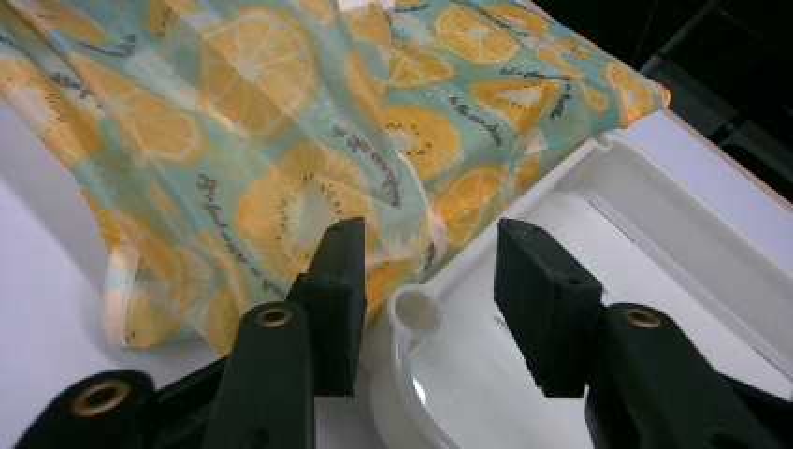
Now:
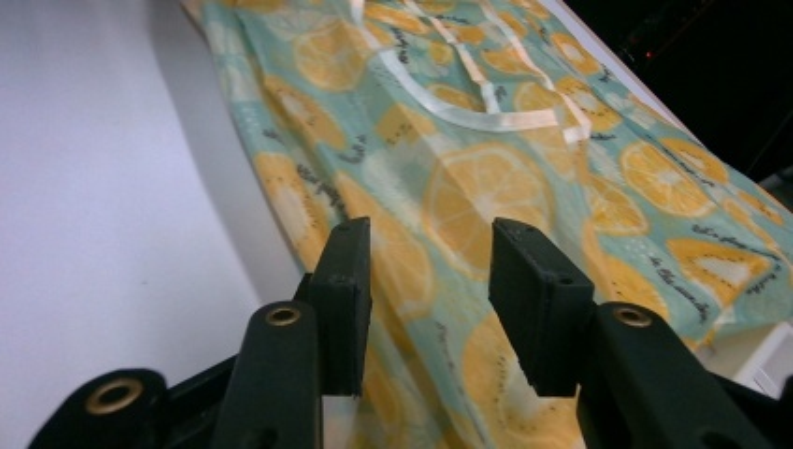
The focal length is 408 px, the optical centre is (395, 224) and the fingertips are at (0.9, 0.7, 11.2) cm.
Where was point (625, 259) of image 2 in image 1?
[426, 105]
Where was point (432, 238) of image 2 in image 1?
[210, 114]
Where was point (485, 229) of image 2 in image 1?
[252, 88]
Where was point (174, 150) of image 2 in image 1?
out of view
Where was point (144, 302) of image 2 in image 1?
out of view
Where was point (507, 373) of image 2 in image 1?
[295, 216]
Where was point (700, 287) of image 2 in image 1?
[491, 111]
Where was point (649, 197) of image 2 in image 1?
[461, 53]
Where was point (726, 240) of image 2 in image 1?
[529, 75]
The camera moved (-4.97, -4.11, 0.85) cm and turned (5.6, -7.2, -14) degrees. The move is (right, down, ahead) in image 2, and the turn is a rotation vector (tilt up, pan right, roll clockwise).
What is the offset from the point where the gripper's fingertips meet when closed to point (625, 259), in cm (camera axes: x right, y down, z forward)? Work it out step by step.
Match in image 1: (426, 105)
Lens distortion: small
Without the rotation = (426, 105) rotated by (-5.6, 7.2, 14) degrees = (500, 162)
Parallax in x = 500 - 625 = -125 px
Pixels from centre = 500 - 395 = 105 px
Depth = (focal length * move right - pixels from centre * move ahead) / parallax = (408 * (-4.97) - 105 * 0.85) / (-125) = (-2027.76 - 89.25) / (-125) = -2117.01 / (-125) = 16.9 cm
Right of the camera = (x - centre x) * depth / focal length = (625 - 395) * 16.9 / 408 = 9.5 cm
Down from the camera = (y - centre y) * depth / focal length = (259 - 224) * 16.9 / 408 = 1.4 cm
Offset = (right, down, depth) - fingertips = (9.5, 1.4, 16.9) - (0.9, 0.7, 11.2) = (8.6, 0.7, 5.7) cm
Is that point where the fingertips would close? no
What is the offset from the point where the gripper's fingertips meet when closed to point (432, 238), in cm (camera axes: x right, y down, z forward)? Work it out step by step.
Match in image 1: (210, 114)
Lens distortion: small
Without the rotation = (210, 114) rotated by (-5.6, 7.2, 14) degrees = (297, 127)
Parallax in x = 297 - 432 = -135 px
Pixels from centre = 297 - 395 = -98 px
Depth = (focal length * move right - pixels from centre * move ahead) / parallax = (408 * (-4.97) - (-98) * 0.85) / (-135) = (-2027.76 - (-83.3)) / (-135) = -1944.46 / (-135) = 14.4 cm
Right of the camera = (x - centre x) * depth / focal length = (432 - 395) * 14.4 / 408 = 1.3 cm
Down from the camera = (y - centre y) * depth / focal length = (238 - 224) * 14.4 / 408 = 0.5 cm
Offset = (right, down, depth) - fingertips = (1.3, 0.5, 14.4) - (0.9, 0.7, 11.2) = (0.4, -0.2, 3.2) cm
Is that point where the fingertips would close? no
